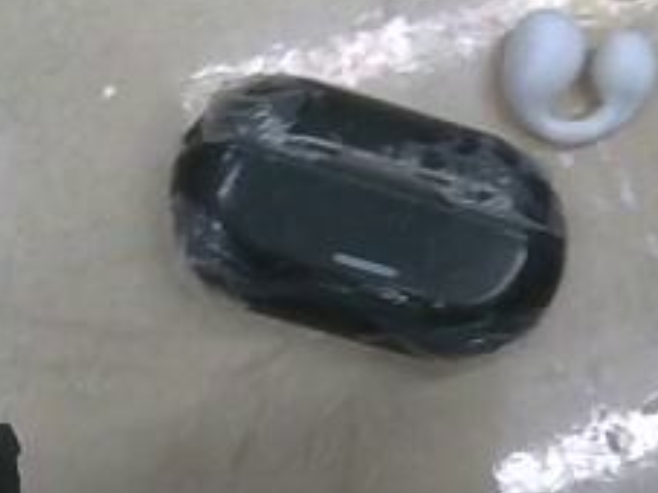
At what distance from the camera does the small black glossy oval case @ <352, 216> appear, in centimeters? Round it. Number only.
18
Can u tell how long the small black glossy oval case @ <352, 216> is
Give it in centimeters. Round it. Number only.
7
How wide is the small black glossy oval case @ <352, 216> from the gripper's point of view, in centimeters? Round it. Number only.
4
